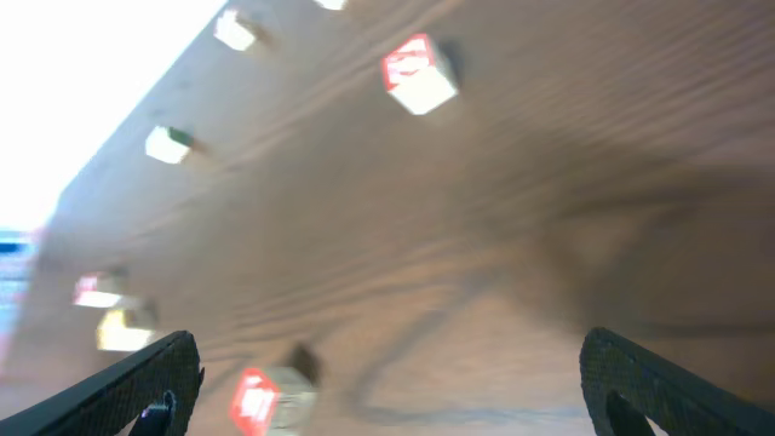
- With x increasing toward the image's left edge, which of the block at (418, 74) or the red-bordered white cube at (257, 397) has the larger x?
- The red-bordered white cube
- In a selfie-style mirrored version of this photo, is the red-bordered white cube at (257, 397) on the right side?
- Yes
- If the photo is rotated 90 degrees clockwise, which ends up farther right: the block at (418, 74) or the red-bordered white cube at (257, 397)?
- The block
